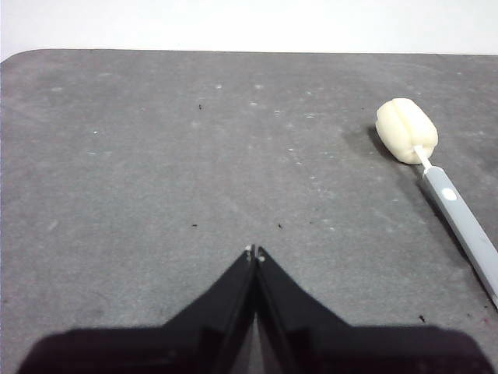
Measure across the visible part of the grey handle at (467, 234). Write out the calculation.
True size ~ 2.1 cm
Endpoints: (459, 240), (481, 227)
Size in pixels = sqrt((481 - 459)**2 + (240 - 227)**2) = 26 px
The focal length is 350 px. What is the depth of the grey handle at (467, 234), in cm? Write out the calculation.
Distance from the camera = focal length * true size / size in pixels = 350 * 2.1 / 26 = 28.3 cm
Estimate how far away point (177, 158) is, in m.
0.383
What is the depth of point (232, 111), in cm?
48.7
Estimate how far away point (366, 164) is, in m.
0.393
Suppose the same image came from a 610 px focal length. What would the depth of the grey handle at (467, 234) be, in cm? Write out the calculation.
Distance from the camera = focal length * true size / size in pixels = 610 * 2.1 / 26 = 49.3 cm
